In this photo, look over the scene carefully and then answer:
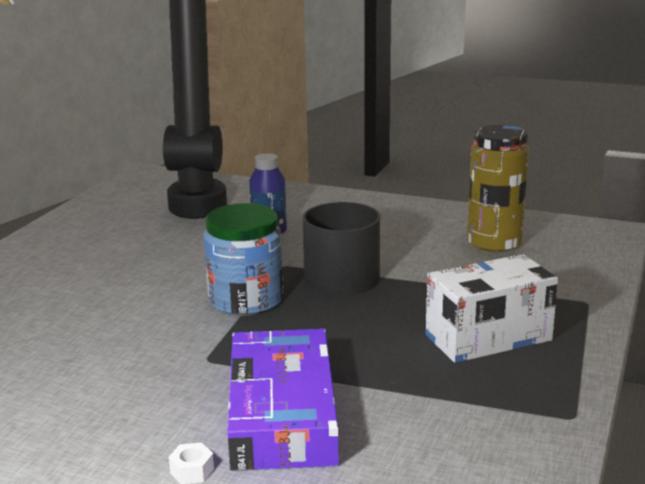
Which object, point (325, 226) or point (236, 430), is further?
point (325, 226)

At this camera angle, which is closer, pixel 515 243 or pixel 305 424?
pixel 305 424

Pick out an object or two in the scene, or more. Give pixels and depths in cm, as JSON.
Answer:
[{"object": "bottle", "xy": [269, 187], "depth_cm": 122.3}, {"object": "jar", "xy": [497, 187], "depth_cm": 115.0}, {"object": "nut", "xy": [191, 463], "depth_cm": 77.4}]

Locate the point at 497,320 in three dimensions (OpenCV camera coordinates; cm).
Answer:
(17.7, 7.9, 94.5)

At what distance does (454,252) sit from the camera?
1.194m

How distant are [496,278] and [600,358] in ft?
0.432

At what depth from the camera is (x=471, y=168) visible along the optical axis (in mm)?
1171

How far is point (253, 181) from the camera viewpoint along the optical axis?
1229mm

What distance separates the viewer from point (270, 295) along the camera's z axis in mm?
1041

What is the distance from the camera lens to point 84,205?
136.6 cm

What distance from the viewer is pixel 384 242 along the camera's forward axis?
1.225m

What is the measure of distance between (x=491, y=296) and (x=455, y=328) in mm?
49

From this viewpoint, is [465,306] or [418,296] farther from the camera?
[418,296]

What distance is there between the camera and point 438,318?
0.963 meters

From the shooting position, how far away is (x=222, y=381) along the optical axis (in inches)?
36.25

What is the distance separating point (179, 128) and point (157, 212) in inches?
5.24

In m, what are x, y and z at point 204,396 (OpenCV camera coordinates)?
(-0.114, 0.150, 0.898)

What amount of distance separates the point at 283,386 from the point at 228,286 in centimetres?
21.7
